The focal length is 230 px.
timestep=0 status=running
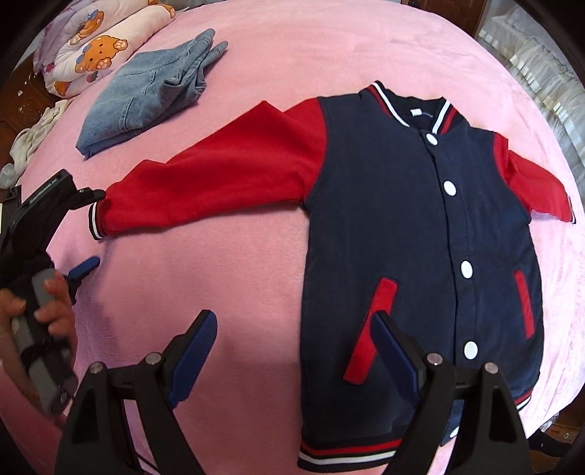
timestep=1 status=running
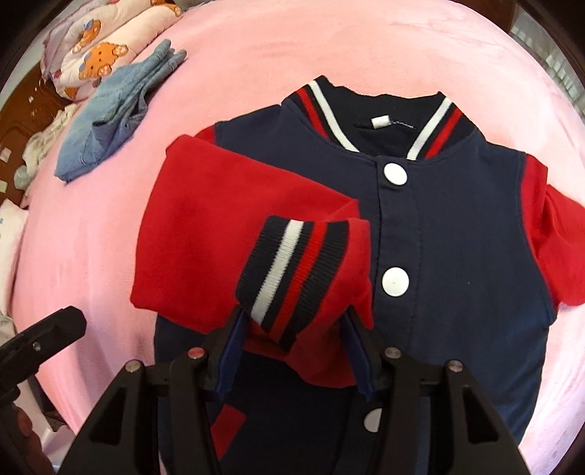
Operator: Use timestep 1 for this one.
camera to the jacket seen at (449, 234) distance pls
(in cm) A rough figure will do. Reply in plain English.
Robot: Roughly 12 cm from the viewpoint.
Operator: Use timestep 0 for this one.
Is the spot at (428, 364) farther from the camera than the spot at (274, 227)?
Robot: no
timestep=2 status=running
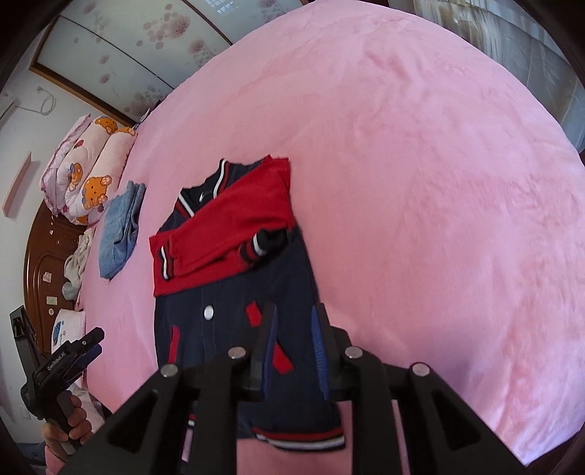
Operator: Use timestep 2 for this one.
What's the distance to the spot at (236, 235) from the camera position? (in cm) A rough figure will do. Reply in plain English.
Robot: About 28 cm from the camera.
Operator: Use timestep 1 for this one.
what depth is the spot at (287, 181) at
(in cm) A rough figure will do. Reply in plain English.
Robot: Its depth is about 14 cm.
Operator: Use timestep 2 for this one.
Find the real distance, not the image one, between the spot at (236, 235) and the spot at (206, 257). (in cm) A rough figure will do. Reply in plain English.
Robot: About 6 cm apart.
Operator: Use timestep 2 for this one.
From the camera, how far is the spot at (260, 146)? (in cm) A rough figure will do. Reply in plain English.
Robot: About 33 cm.
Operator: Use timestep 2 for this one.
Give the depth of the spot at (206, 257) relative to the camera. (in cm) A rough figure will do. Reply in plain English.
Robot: Somewhere near 30 cm.
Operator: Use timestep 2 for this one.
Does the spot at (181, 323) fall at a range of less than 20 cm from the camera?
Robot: no
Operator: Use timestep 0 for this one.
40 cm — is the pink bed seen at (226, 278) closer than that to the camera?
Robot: yes
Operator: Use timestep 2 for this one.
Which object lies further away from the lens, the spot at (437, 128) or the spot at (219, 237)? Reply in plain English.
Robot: The spot at (219, 237), by depth.
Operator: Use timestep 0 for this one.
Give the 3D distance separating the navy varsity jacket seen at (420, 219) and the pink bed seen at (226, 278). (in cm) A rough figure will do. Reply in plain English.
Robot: Estimated: 19 cm.
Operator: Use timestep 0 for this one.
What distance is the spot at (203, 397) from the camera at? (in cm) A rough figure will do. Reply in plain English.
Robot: 16 cm from the camera.
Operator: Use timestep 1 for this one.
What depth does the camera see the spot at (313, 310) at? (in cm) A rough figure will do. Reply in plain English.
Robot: Around 9 cm.
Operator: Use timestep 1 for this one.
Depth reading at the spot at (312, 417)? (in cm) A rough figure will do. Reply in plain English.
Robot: Approximately 11 cm.
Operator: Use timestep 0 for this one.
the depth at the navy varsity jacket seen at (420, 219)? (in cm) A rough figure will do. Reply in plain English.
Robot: Close to 18 cm.
